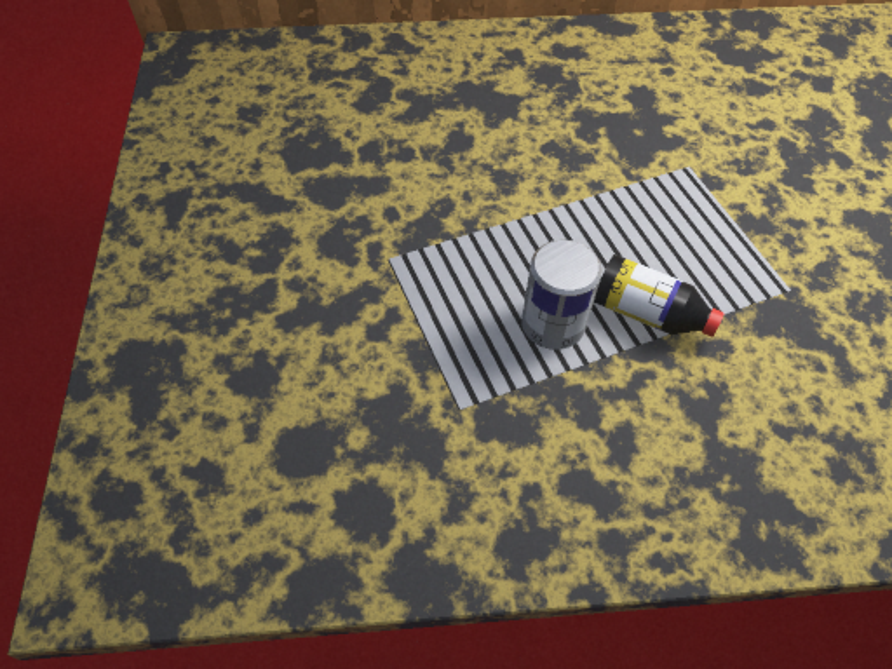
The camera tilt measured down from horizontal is 56°.
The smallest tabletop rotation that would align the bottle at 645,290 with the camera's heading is 62°.
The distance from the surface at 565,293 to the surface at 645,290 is 12.0 cm.
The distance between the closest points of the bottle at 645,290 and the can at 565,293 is 1.1 cm.
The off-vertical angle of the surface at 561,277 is 90°.
